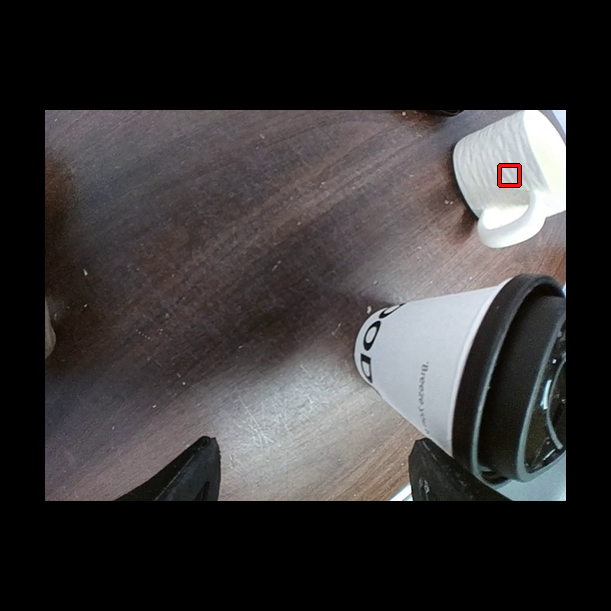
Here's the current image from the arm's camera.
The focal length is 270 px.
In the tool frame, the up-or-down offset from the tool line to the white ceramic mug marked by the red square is 4.7 inches up.
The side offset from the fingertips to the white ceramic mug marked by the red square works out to 5.8 inches to the right.
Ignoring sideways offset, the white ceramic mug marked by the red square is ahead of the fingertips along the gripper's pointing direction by 4.8 inches.
